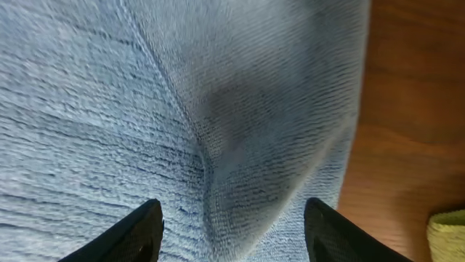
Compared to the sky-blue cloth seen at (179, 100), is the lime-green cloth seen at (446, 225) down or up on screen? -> down
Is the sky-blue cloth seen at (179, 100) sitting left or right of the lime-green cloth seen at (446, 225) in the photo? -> left
